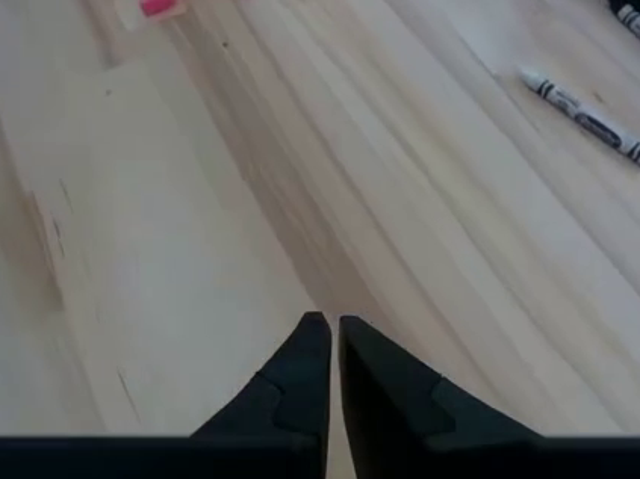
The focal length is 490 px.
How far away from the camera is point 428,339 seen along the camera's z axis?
234 millimetres

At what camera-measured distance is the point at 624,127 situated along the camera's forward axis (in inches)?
11.49

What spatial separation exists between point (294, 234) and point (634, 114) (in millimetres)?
211

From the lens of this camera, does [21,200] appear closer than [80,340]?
No

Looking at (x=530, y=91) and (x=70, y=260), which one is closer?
(x=70, y=260)

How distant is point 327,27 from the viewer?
0.32 meters

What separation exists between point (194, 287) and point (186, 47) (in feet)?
0.53

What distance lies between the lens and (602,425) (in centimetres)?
22.0

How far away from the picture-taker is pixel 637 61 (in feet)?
1.03

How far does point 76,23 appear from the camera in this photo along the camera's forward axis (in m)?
0.32

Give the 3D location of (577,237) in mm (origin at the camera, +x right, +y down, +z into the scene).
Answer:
(131, -1, 260)

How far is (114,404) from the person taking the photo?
0.21 meters

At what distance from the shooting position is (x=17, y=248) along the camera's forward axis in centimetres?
24.6

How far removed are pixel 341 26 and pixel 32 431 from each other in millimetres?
286

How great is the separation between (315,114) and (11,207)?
176mm

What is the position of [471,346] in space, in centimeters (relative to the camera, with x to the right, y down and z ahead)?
(7.0, 5.0, 23.3)

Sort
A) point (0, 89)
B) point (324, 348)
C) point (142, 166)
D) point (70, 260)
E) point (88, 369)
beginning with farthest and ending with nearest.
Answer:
point (0, 89) → point (142, 166) → point (70, 260) → point (88, 369) → point (324, 348)

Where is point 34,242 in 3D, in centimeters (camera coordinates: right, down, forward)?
(-14.9, 0.2, 24.8)

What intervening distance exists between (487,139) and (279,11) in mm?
158

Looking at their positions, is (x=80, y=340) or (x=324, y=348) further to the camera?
(x=80, y=340)

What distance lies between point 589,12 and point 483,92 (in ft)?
0.34

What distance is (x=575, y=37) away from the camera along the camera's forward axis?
0.32 m

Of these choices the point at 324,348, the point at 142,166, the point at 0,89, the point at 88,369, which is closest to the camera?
the point at 324,348
